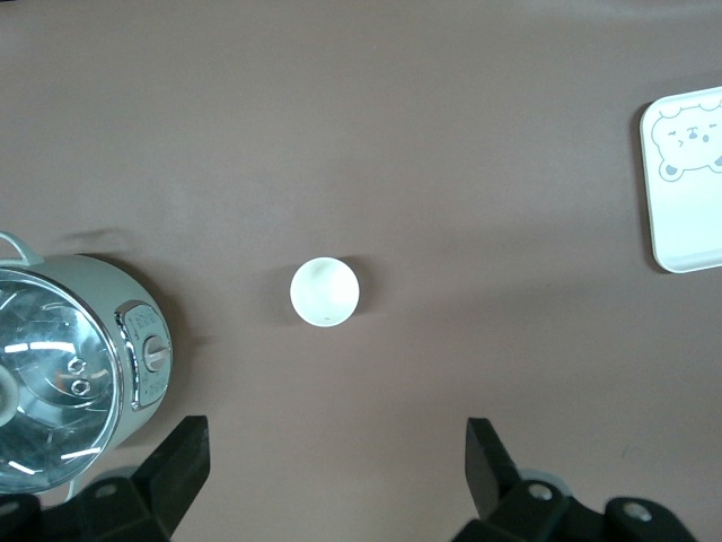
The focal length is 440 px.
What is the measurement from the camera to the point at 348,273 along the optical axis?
0.486 metres

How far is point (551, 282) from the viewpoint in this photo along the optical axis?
566 mm

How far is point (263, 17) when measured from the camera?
52.9 cm

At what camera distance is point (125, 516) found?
0.318ft

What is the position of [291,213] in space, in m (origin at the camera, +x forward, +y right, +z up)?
(0.555, -0.092, 0.078)

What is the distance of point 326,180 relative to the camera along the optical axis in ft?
1.807

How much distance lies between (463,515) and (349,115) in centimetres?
55.5

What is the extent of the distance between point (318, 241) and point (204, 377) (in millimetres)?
237

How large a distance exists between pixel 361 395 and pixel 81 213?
1.412ft

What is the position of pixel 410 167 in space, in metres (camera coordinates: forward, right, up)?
(0.549, 0.057, 0.136)

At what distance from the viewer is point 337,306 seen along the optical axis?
0.510 metres

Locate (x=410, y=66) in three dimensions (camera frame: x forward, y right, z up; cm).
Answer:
(53.6, 5.6, 25.8)

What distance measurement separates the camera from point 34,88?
537 millimetres

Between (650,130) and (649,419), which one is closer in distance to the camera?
(650,130)

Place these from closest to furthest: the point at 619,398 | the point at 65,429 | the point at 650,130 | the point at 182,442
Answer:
the point at 182,442 < the point at 65,429 < the point at 650,130 < the point at 619,398

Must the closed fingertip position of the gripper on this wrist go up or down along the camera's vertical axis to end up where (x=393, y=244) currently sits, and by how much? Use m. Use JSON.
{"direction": "up", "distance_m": 0.102}

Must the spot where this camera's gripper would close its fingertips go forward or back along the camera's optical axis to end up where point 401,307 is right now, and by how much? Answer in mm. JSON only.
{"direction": "forward", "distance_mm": 404}

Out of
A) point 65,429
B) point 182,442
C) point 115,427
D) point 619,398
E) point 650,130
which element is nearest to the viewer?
point 182,442

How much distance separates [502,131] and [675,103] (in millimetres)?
216

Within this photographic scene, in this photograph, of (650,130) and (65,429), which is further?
(650,130)

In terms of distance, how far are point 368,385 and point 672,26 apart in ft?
1.927

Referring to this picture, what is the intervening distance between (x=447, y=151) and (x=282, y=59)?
0.764ft

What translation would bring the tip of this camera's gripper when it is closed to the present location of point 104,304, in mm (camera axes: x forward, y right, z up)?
(291, -263, 32)

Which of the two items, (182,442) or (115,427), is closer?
(182,442)

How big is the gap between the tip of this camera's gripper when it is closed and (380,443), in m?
0.456

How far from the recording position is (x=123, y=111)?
541 millimetres

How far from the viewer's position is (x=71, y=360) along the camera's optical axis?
20.10 inches
